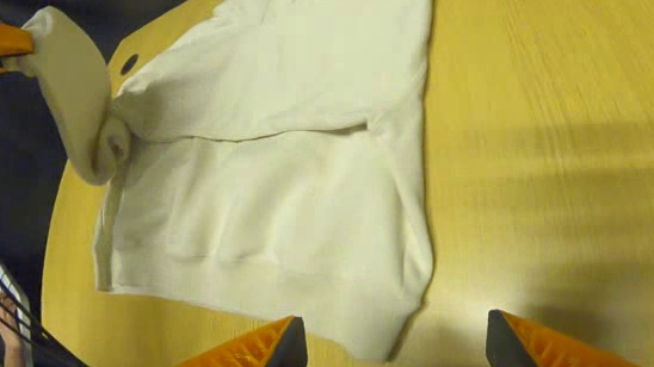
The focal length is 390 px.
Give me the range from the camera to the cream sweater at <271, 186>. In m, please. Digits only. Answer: 0.328
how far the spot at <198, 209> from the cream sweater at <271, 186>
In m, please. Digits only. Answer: 0.088
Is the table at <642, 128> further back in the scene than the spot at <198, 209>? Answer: nope
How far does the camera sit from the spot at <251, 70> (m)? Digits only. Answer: 0.428
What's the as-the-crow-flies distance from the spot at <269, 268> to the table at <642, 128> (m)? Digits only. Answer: 0.313
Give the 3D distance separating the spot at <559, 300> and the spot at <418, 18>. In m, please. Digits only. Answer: 0.302
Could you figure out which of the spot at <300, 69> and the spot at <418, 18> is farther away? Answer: spot at <300, 69>
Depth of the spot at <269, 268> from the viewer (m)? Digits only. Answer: 0.306
